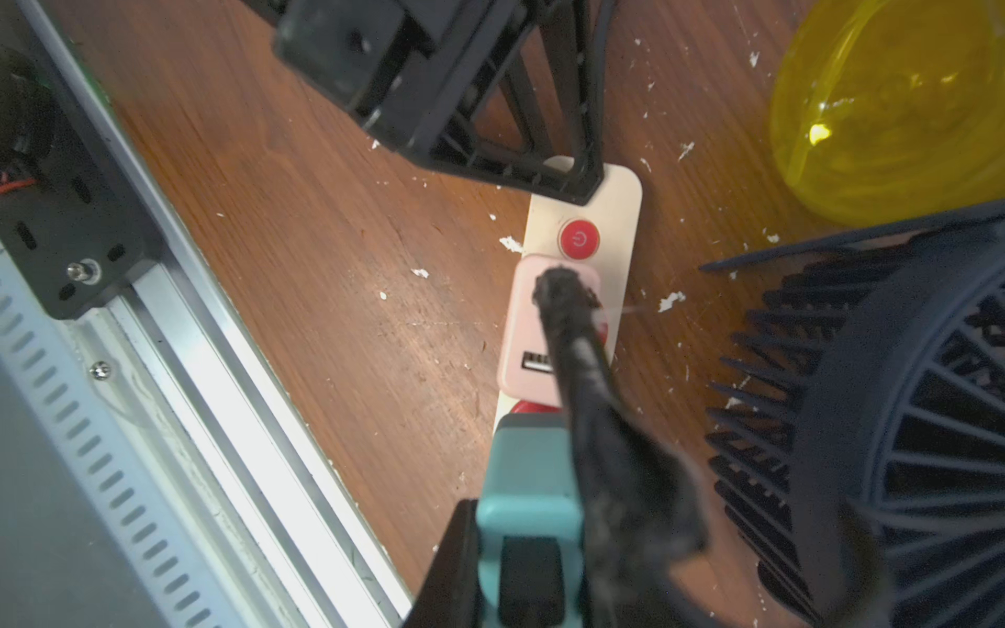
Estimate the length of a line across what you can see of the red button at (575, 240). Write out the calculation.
Actual span ≈ 1.9 cm
Edge pixels: (558, 240), (600, 240)
Span in the image = 600 - 558 = 42 px
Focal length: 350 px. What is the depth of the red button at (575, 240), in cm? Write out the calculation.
Distance = focal length · actual span / span in the image = 350 · 1.9 / 42 = 15.8 cm
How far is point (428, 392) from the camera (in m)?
0.187
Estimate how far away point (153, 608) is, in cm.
20.3
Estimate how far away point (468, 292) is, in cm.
18.1
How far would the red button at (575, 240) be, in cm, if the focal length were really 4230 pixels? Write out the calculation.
Distance = focal length · actual span / span in the image = 4230 · 1.9 / 42 = 191.4 cm
